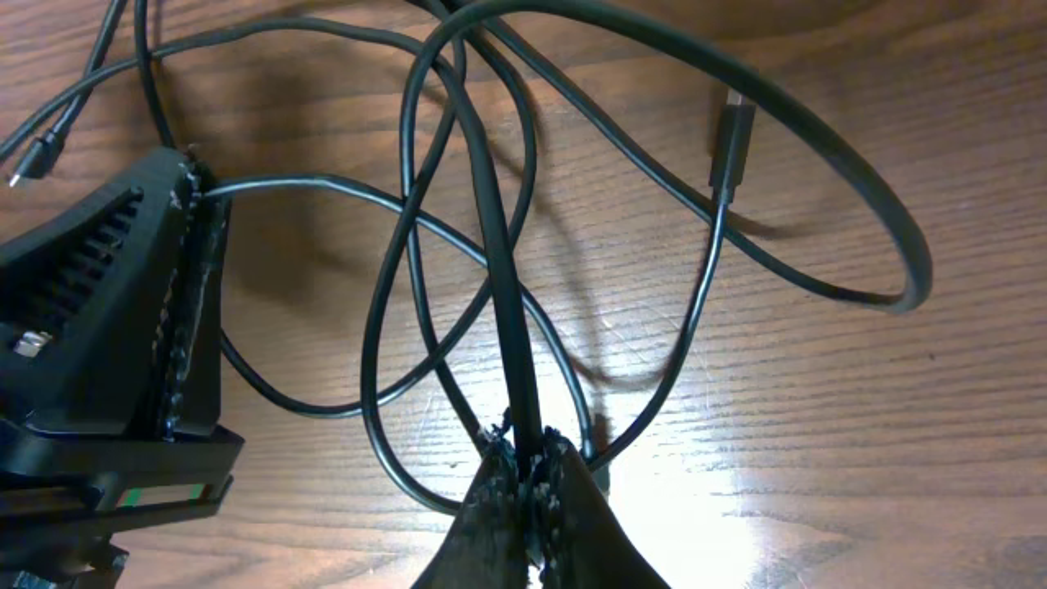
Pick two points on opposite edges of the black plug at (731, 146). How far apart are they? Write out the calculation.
Physical size ≈ 3.7 cm
Endpoints: (723, 197), (740, 94)
Size in the image = sqrt((740 - 723)^2 + (197 - 94)^2) = 104 px
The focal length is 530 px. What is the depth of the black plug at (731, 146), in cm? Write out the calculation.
Depth = focal length * physical size / size in the image = 530 * 3.7 / 104 = 18.9 cm
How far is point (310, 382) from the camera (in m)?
0.250
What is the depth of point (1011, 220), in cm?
17.9
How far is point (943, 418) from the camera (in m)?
0.193
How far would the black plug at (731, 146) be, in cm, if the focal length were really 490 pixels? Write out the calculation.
Depth = focal length * physical size / size in the image = 490 * 3.7 / 104 = 17.4 cm
